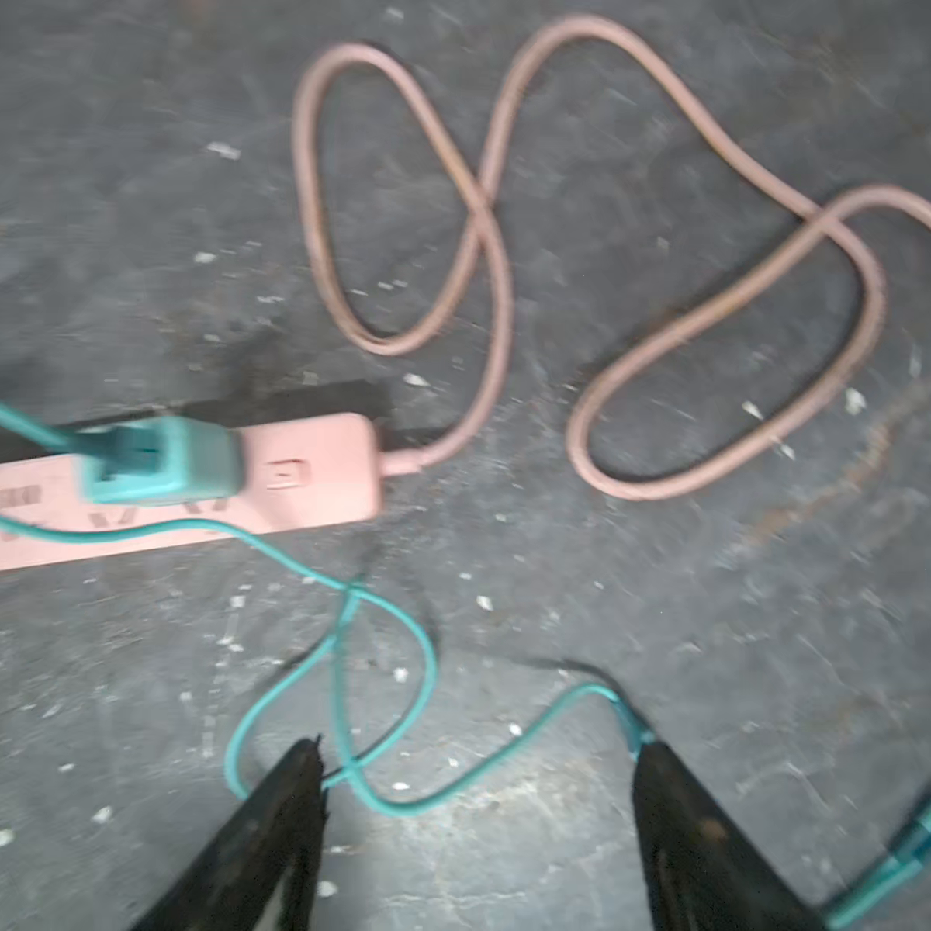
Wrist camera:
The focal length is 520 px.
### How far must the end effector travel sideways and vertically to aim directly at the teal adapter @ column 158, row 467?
Move 114 mm to the left and 8 mm up to align with the teal adapter @ column 158, row 467.

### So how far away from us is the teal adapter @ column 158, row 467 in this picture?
About 179 mm from the camera.

